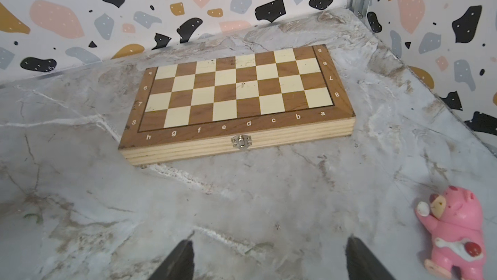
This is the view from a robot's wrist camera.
Fingertips to the wooden chessboard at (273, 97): how far? Reply in plain English. -> The gap is 18 cm.
How far is the fingertip position from the pink toy? Reply in plain English. -> The pink toy is 16 cm away.
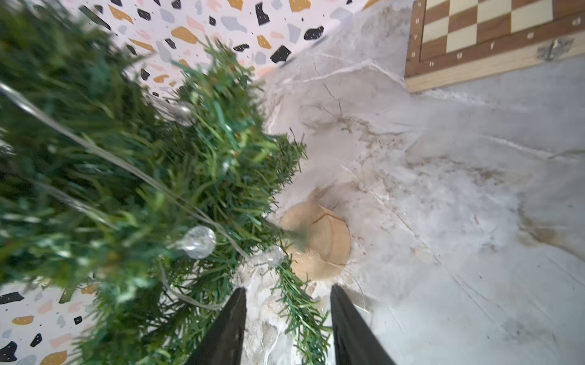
Fingertips to the wooden chessboard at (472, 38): how far? Reply in plain English. -> The gap is 31 cm.
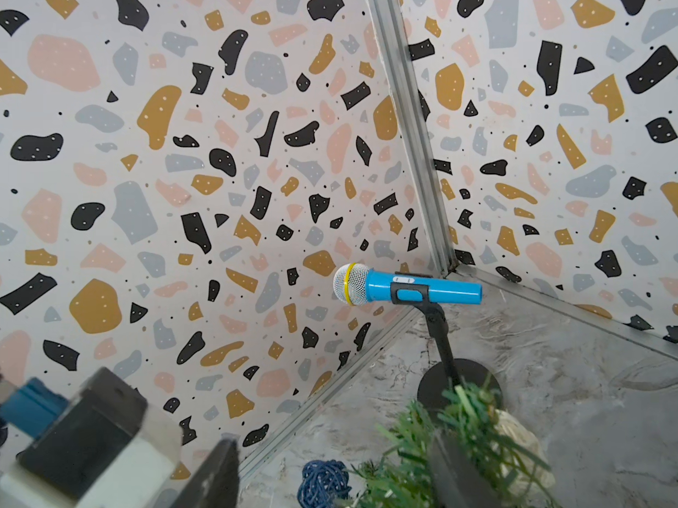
Fingertips to the blue toy microphone at (359, 283): how far? Reply in plain English. -> The gap is 36 cm.
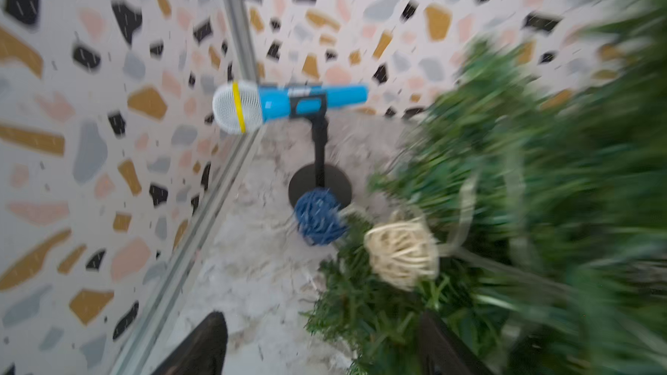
Fingertips to the microphone stand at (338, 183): how far? Reply in plain English. -> The gap is 39 cm.
